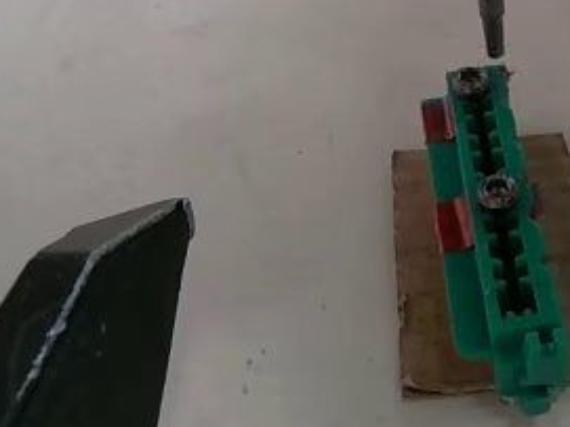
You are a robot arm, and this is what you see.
Check the length of the green block located at (505,314).

about 0.046 metres

What depth would a depth sensor at the camera report for the green block located at (505,314)?

about 0.097 metres

